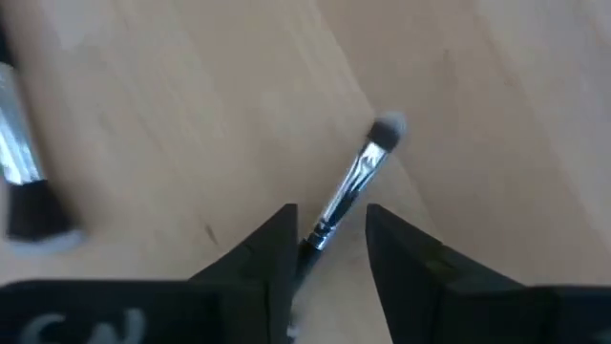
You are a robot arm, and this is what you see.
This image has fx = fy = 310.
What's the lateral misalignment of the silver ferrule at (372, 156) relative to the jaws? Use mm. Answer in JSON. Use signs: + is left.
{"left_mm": -13}
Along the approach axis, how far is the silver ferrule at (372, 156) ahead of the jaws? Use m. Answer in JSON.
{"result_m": 0.007}
